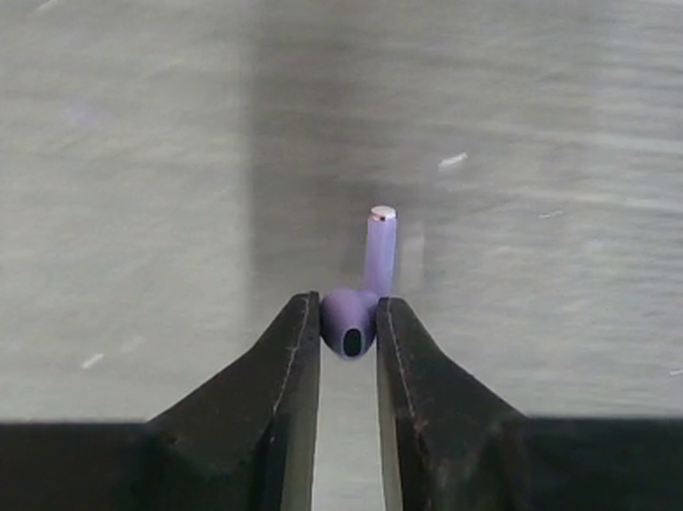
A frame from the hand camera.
depth at the spot at <272, 434>:
76 millimetres.
camera range to the spot at <401, 380>:
95 millimetres.
distance from camera to the spot at <312, 231>:
161 millimetres.
the spot at <550, 240> distance to camera:
160 millimetres.
the spot at <42, 371> range from camera:
178 millimetres.
